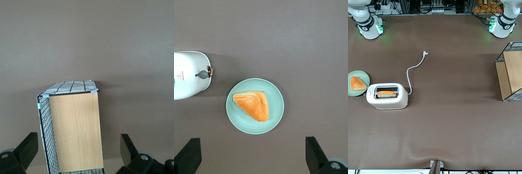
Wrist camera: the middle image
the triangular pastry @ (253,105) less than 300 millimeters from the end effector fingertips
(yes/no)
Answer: No.
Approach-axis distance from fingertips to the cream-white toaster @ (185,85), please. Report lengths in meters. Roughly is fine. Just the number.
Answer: 0.31
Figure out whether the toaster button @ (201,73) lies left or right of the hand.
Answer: left
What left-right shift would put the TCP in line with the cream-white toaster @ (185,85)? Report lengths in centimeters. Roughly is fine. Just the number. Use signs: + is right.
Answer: -20
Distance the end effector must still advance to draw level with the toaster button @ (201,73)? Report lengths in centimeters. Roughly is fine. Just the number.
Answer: 34
